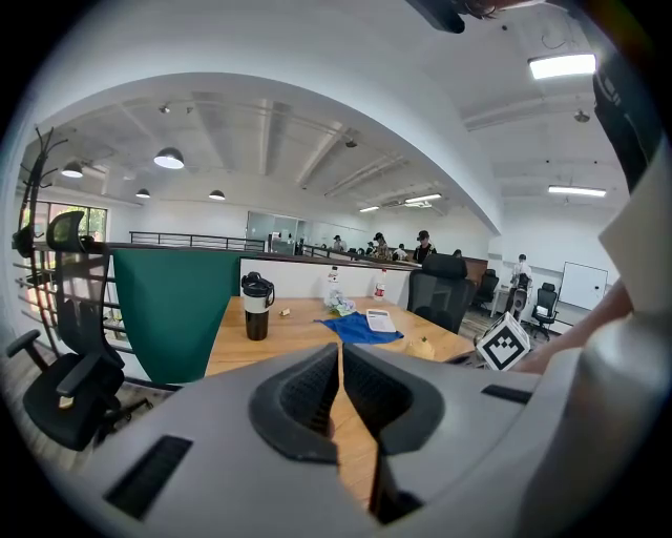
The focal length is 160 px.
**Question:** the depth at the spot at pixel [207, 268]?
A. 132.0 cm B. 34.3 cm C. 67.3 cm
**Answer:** C

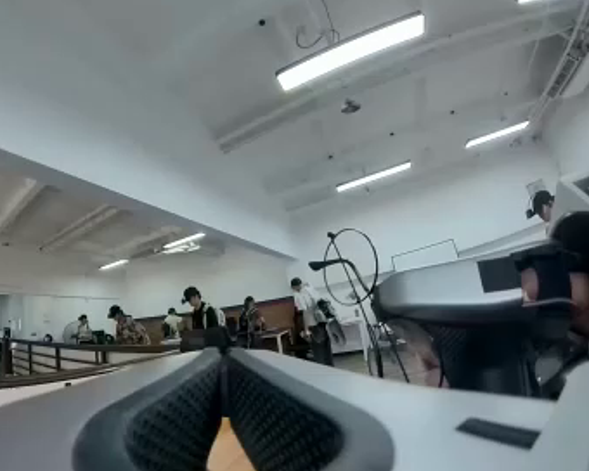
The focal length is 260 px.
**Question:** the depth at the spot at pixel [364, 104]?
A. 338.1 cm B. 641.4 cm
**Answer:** A

